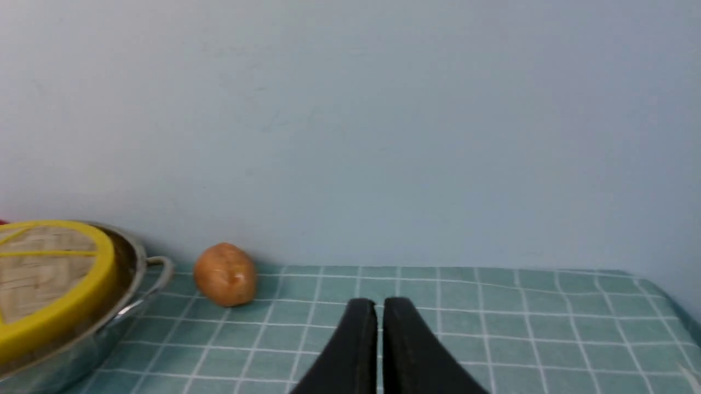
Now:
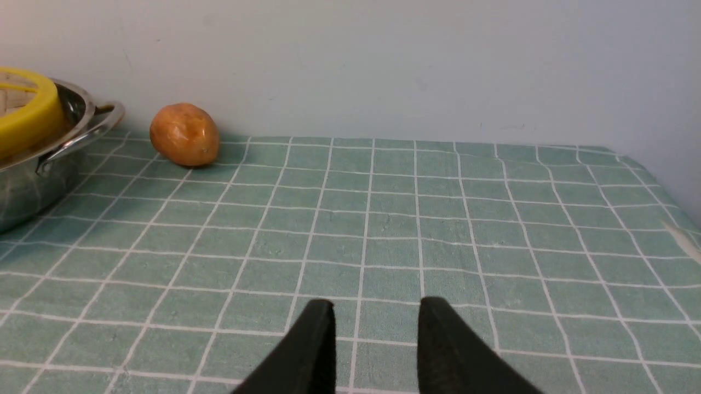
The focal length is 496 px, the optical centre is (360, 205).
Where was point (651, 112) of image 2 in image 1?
[664, 238]
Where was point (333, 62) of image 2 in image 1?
[357, 203]
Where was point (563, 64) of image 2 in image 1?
[573, 200]
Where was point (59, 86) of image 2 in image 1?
[115, 241]
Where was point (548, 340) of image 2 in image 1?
out of view
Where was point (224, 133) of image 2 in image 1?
[261, 263]
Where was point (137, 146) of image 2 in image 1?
[180, 281]
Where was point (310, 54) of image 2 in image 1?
[336, 197]
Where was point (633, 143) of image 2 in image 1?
[649, 266]
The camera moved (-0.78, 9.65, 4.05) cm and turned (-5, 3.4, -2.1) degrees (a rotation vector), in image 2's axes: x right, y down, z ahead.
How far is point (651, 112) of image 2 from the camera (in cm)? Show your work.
Match in image 1: (664, 238)
Lens distortion: small
Corrected for the turn = (664, 238) rotated by (5, -3.4, 2.1) degrees = (624, 204)
Shift in y = 204 - 112 = 92 px
Pixels from centre = 204 - 205 = -1 px
Depth = (focal length * move down - pixels from centre * move ahead) / shift = (496 * 9.65 - (-1) * 4.05) / 92 = (4786.4 - (-4.05)) / 92 = 4790.45 / 92 = 52.1 cm
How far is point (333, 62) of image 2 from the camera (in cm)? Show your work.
Match in image 1: (357, 203)
Lens distortion: small
Corrected for the turn = (357, 203) rotated by (5, -3.4, 2.1) degrees = (328, 159)
Shift in y = 159 - 62 = 97 px
Pixels from centre = 159 - 205 = -46 px
Depth = (focal length * move down - pixels from centre * move ahead) / shift = (496 * 9.65 - (-46) * 4.05) / 97 = (4786.4 - (-186.3)) / 97 = 4972.7 / 97 = 51.3 cm
